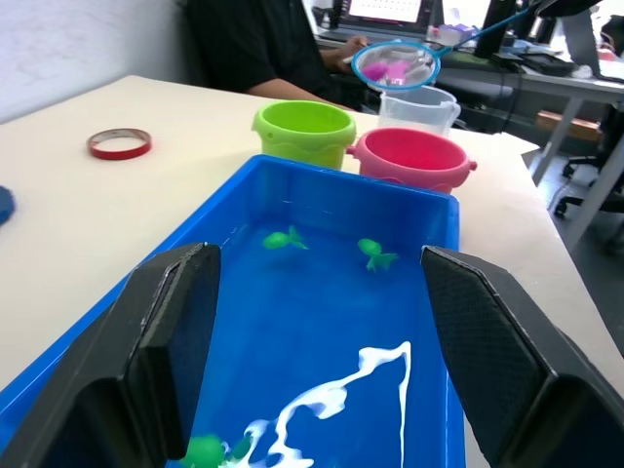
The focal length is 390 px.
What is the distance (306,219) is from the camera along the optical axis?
0.389 meters

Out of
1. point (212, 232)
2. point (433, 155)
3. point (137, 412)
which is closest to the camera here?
point (137, 412)

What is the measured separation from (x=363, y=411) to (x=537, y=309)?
201 mm

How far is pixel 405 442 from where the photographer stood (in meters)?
0.222

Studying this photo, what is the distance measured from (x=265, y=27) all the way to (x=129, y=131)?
508 millimetres

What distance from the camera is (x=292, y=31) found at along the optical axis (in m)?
0.965

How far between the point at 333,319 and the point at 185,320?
243mm

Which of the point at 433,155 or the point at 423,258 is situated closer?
the point at 423,258

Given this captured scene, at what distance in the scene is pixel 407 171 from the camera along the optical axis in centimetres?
36.2

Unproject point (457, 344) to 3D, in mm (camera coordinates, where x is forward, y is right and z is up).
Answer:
(79, 31, -23)

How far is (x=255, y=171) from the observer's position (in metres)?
0.373

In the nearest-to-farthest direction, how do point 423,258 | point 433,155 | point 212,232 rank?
1. point 423,258
2. point 212,232
3. point 433,155

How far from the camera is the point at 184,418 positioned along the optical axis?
2.64 inches

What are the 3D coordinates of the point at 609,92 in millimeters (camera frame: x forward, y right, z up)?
(927, 740, 346)

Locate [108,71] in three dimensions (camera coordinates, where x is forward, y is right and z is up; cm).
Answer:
(77.8, -41.4, 33.0)

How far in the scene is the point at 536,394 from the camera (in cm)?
5.7

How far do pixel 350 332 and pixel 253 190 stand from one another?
170mm

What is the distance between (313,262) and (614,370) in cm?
25.6

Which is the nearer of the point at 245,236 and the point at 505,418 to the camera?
the point at 505,418

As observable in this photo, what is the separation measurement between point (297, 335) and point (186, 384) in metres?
0.223

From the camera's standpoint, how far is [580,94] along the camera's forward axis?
0.946 meters

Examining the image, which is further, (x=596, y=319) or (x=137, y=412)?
(x=596, y=319)

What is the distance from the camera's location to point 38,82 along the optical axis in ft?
2.128
